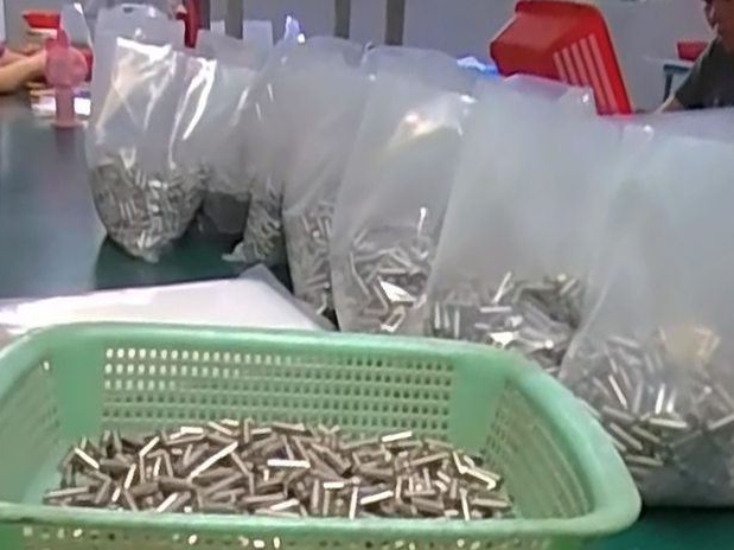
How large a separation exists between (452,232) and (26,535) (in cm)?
32.6

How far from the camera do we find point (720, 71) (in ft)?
4.917

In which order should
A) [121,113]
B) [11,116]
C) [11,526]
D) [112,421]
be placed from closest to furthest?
[11,526], [112,421], [121,113], [11,116]

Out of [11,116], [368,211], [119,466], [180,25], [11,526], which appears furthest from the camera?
[11,116]

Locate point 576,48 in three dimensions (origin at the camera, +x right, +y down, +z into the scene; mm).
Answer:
(285, -308, 1197)

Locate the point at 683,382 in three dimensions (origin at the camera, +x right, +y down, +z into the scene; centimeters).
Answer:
(17.2, 5.8, 47.9)

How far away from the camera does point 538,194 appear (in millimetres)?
579

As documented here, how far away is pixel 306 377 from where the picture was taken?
529 mm

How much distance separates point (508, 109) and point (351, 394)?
19.4 cm

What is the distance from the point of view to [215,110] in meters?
0.907

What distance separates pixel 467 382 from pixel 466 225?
0.103 m

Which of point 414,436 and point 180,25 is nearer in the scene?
point 414,436

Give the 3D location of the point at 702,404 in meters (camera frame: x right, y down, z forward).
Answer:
(0.180, 0.070, 0.473)

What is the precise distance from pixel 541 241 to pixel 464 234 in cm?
6.6

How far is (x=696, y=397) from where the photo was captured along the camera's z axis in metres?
0.474

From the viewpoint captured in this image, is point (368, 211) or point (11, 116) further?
point (11, 116)

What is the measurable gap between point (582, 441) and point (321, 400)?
0.568ft

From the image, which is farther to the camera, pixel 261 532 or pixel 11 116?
pixel 11 116

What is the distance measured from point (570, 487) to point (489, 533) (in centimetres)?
9.6

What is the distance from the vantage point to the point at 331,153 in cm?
75.2

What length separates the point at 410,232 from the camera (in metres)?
0.697

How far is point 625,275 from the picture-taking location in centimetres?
51.7

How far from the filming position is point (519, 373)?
0.505 meters
